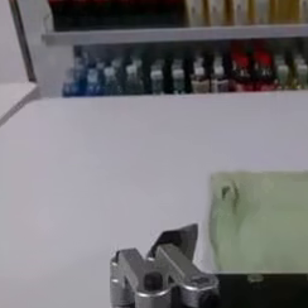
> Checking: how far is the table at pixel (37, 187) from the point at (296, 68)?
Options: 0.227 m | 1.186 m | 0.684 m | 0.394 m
1.186 m
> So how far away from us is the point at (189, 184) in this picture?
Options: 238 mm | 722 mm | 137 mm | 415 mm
415 mm
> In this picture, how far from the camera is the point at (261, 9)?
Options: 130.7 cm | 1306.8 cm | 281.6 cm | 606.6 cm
130.7 cm
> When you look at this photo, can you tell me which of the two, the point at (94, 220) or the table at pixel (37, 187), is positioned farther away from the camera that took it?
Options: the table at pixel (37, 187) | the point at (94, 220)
the table at pixel (37, 187)
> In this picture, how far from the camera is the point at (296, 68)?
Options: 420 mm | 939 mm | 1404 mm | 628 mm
1404 mm
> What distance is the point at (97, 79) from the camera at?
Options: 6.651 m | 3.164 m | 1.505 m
1.505 m
